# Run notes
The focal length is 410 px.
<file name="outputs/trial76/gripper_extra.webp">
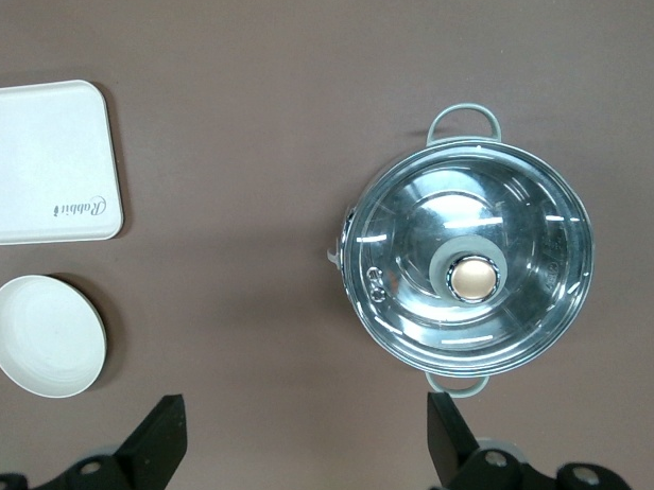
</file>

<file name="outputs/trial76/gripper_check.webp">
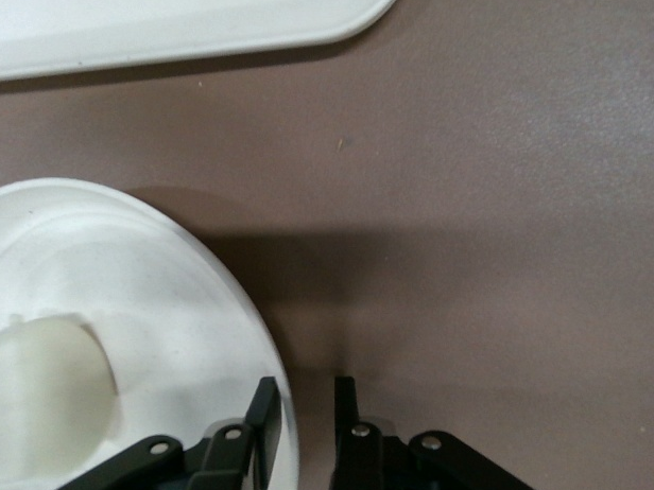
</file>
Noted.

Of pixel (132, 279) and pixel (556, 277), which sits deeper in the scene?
Pixel (132, 279).
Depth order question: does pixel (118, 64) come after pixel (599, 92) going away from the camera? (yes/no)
Yes.
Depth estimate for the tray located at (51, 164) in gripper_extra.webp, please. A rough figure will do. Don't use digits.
Sixty centimetres.
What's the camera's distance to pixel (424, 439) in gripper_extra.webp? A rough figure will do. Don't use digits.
Fifty-eight centimetres.
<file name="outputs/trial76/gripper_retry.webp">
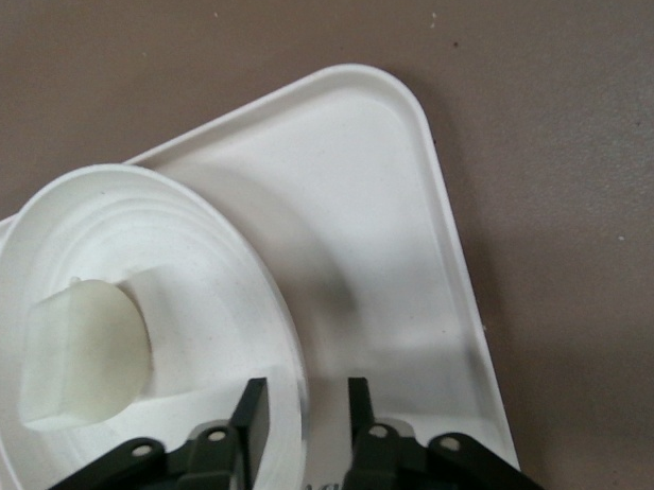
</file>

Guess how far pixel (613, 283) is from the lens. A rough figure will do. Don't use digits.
Fourteen centimetres.
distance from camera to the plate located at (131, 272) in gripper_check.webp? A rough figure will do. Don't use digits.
Seventeen centimetres.
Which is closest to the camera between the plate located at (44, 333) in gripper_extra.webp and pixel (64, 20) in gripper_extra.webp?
Pixel (64, 20) in gripper_extra.webp.
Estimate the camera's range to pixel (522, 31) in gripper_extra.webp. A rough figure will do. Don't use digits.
Forty-eight centimetres.
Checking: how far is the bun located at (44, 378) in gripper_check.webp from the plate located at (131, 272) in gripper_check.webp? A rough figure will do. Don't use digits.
Five centimetres.
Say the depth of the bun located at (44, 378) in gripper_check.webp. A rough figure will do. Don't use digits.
Sixteen centimetres.
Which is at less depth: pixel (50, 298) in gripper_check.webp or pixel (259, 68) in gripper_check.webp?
Pixel (259, 68) in gripper_check.webp.
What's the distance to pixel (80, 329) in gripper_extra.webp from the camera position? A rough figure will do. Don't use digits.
Sixty-three centimetres.
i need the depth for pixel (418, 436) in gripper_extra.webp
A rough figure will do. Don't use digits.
Fifty-eight centimetres.
